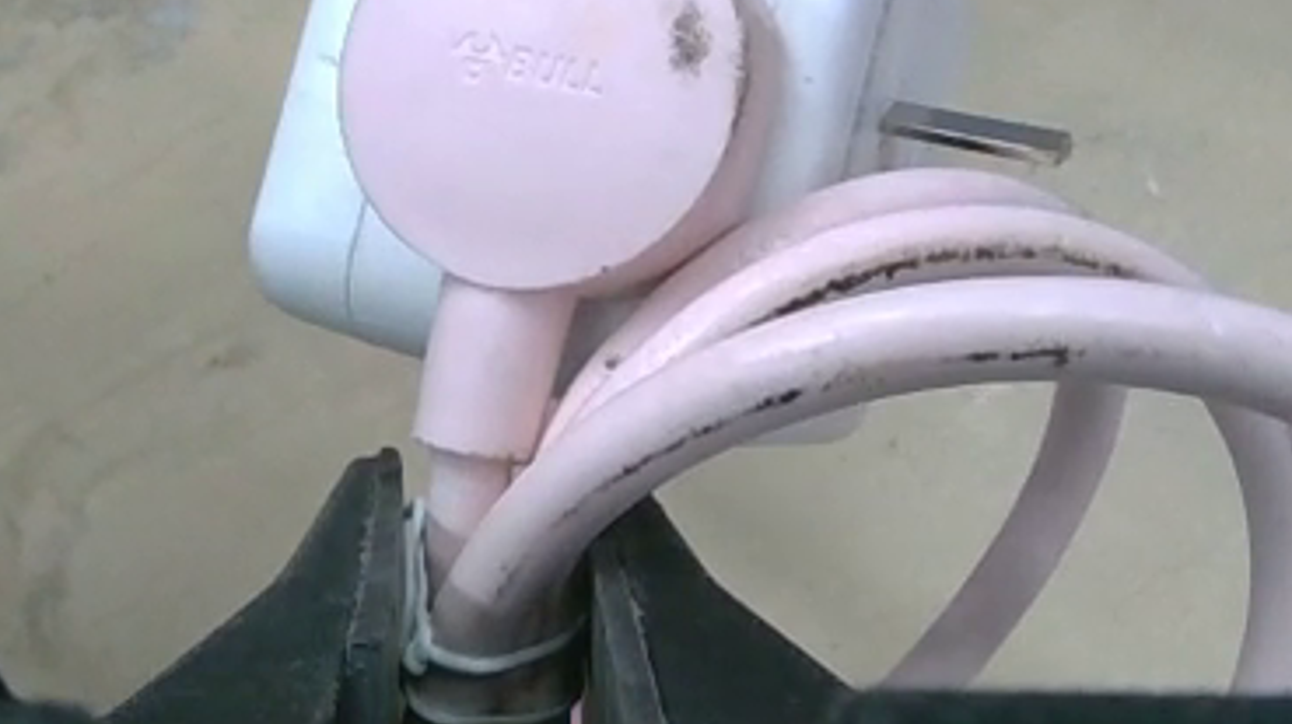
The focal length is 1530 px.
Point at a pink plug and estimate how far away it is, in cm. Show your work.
Position in the image: (551, 124)
Opposite edges: (397, 231), (756, 155)
Size in the image = sqrt((756 - 397)**2 + (231 - 155)**2) = 367 px
True size ~ 3.0 cm
Distance from the camera = focal length * true size / size in the image = 1530 * 3.0 / 367 = 12.5 cm
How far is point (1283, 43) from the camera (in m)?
0.368
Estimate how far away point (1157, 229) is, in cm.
35.1
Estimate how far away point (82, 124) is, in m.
0.451
